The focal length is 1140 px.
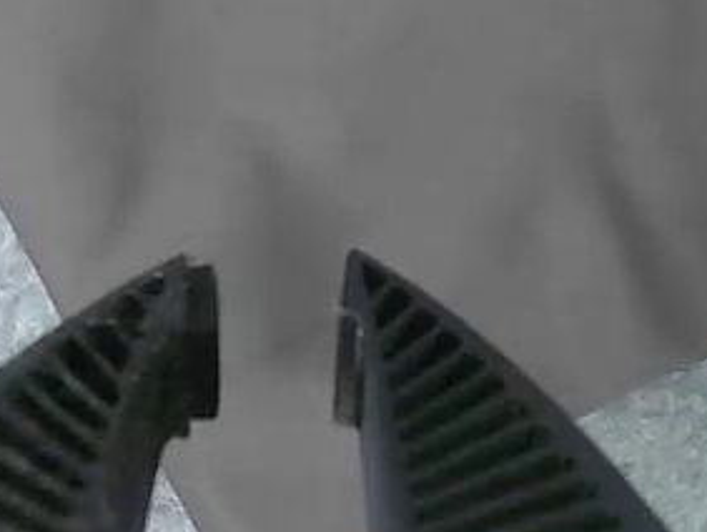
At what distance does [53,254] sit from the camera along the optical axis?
0.233 metres

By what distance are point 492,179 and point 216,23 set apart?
6.2 centimetres

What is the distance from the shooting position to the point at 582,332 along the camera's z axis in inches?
9.05

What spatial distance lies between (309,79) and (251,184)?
24 millimetres

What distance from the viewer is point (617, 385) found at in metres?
0.231

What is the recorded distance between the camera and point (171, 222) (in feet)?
0.750

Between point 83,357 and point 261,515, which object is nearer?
point 83,357

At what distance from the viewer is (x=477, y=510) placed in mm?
98

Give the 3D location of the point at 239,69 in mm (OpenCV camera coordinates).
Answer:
(-22, -39, 221)

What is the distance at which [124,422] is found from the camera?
10.9cm

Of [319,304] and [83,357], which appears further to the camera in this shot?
[319,304]

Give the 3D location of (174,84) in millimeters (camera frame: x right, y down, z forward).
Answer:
(-36, -36, 222)

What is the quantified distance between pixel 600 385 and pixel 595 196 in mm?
37

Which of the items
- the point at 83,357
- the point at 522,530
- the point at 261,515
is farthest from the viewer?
the point at 261,515

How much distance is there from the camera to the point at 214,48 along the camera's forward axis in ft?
0.723

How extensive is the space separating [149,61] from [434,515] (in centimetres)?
14.5

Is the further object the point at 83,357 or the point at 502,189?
the point at 502,189

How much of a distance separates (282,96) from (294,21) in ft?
0.049

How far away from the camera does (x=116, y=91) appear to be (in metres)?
0.223

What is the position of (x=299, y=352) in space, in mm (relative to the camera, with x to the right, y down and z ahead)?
(-11, 17, 235)

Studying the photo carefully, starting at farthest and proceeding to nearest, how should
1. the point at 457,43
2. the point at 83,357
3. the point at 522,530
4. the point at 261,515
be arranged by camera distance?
the point at 261,515
the point at 457,43
the point at 83,357
the point at 522,530

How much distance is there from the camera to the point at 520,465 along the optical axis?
103mm
